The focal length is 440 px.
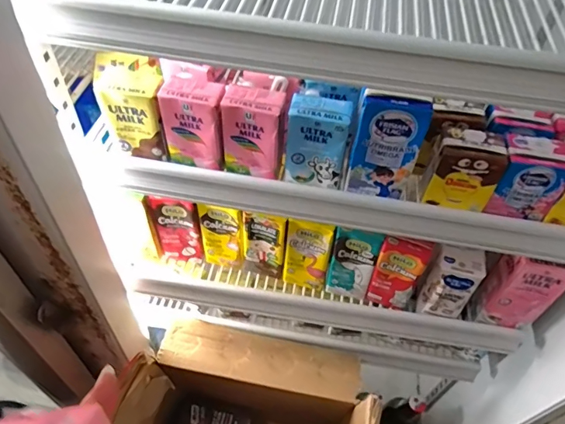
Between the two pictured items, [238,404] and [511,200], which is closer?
[511,200]

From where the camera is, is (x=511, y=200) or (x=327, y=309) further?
(x=327, y=309)

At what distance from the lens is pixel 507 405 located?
570 millimetres

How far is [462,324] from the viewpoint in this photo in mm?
517

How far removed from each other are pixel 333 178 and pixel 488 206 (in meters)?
0.14

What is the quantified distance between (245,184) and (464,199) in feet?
0.64

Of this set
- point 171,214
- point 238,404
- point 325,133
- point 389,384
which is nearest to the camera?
point 325,133

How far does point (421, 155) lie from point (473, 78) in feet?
0.40

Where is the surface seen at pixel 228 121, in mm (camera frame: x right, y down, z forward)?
(-45, -75, 368)

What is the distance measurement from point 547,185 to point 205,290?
1.267ft

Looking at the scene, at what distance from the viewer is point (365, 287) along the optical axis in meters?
0.53

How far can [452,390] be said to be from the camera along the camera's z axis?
769 millimetres

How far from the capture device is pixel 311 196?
0.41 m

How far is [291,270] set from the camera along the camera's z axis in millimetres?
543

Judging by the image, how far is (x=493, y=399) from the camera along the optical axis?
0.61 m

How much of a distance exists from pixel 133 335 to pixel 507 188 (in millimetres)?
482

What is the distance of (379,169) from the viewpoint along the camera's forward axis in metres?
0.38

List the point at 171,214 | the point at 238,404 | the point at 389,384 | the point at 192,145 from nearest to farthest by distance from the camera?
the point at 192,145 < the point at 171,214 < the point at 238,404 < the point at 389,384

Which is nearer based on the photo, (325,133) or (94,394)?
(94,394)

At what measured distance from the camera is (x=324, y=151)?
1.227 feet

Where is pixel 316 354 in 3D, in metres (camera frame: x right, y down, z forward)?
(0.046, 0.194, 0.602)

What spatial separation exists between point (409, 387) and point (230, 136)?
0.81m

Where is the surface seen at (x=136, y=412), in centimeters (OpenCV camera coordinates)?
(-17.7, 24.4, 53.7)
